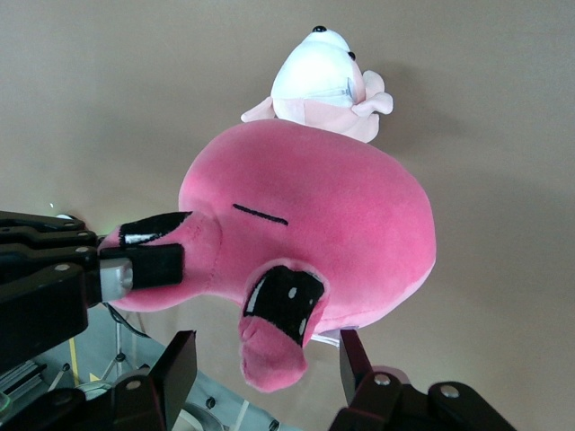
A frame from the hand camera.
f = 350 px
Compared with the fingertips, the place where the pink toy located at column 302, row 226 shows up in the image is higher.
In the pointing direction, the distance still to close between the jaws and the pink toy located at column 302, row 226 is 4.0 cm.
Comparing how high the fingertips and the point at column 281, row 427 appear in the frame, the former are higher.
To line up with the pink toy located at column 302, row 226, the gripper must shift right.
